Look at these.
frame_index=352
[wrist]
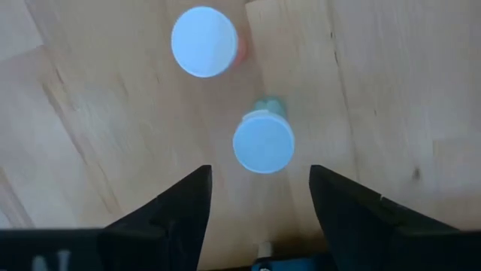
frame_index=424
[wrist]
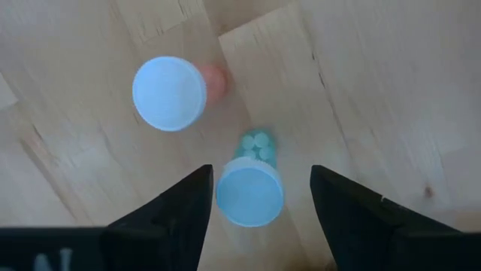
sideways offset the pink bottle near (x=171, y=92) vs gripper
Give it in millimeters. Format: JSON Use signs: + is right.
{"right_mm": -34}
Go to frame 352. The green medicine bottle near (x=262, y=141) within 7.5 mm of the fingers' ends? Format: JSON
{"answer": false}
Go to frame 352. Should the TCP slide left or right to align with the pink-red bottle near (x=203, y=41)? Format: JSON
{"answer": "left"}
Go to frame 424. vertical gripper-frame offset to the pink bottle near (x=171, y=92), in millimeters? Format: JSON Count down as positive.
{"down_mm": -40}
